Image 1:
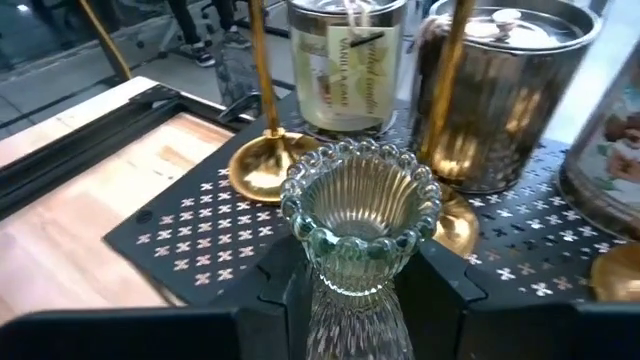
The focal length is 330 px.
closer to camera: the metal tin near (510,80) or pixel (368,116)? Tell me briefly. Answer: The metal tin near (510,80) is nearer the lens.
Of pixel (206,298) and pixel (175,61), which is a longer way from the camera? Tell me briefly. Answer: pixel (175,61)
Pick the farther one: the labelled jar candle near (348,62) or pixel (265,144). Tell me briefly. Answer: Pixel (265,144) is farther.
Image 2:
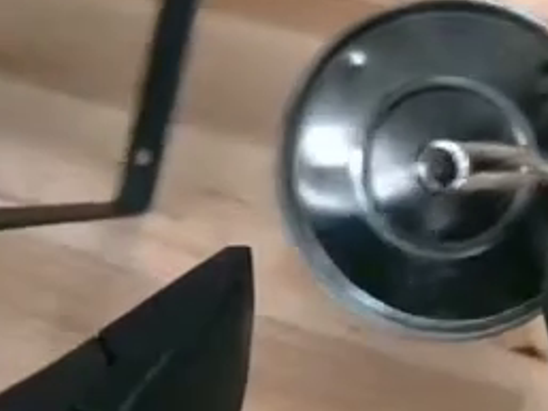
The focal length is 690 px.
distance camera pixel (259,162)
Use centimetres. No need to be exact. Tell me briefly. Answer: Looks like 26 centimeters.
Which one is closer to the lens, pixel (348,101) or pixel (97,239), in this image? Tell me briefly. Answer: Pixel (348,101) is closer.
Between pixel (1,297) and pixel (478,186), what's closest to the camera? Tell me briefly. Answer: It looks like pixel (478,186) is nearer.
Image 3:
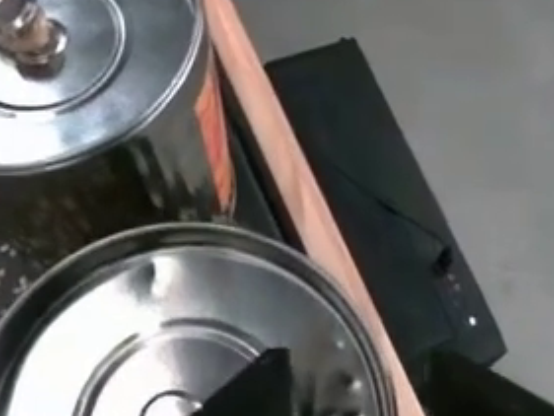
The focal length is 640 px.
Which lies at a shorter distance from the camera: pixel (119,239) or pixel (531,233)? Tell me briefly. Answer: Pixel (119,239).
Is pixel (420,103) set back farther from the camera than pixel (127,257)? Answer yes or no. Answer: Yes.
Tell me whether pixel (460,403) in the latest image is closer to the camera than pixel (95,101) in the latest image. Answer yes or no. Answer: Yes.
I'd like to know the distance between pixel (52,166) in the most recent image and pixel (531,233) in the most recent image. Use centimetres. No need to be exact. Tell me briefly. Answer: Straight line: 134 centimeters.
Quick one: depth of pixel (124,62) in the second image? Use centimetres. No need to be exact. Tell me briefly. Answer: 28 centimeters or so.
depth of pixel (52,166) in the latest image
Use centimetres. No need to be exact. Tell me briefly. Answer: About 13 centimeters from the camera.
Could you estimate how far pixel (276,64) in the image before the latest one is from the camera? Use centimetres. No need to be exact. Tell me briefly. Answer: Depth: 26 centimeters.
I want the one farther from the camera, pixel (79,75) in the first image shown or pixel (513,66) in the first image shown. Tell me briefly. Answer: Probably pixel (79,75) in the first image shown.
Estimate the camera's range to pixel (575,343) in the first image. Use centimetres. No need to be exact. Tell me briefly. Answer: 4 centimeters.
